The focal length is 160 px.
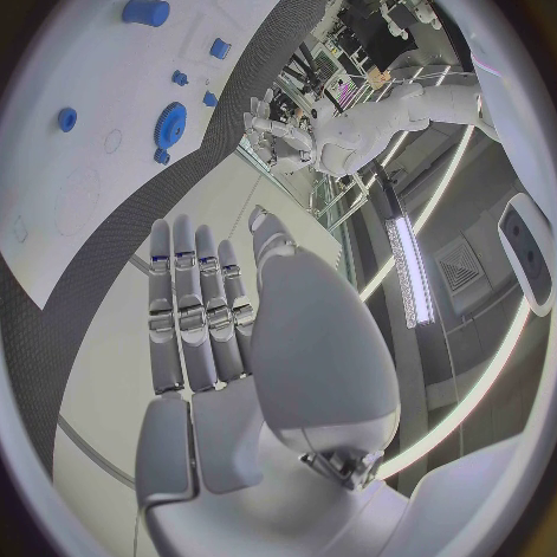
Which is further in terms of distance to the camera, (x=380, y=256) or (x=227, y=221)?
(x=380, y=256)

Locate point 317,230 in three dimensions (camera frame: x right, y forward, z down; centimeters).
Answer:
(36.1, 143.3, -35.8)

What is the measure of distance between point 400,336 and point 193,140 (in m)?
2.64

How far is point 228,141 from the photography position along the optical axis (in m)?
0.51

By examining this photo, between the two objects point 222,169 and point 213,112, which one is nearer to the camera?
point 213,112

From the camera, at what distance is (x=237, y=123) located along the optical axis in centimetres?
45.4

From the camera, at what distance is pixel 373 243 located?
8.539 feet

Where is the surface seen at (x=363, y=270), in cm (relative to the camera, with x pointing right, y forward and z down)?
(154.0, 266.8, -11.9)

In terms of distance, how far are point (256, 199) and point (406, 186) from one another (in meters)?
3.38

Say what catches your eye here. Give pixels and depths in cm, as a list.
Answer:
- gear (172, 120): 15.4 cm

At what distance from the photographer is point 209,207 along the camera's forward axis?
1.15 meters

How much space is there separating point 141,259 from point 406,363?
282.5 cm

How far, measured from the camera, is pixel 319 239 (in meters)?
1.46

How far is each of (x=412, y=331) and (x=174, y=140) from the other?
8.482 feet

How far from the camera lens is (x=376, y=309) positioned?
7.357 feet

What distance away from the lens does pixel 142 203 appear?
0.747 feet

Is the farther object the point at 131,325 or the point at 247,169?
the point at 247,169

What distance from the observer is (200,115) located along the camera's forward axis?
0.751 feet
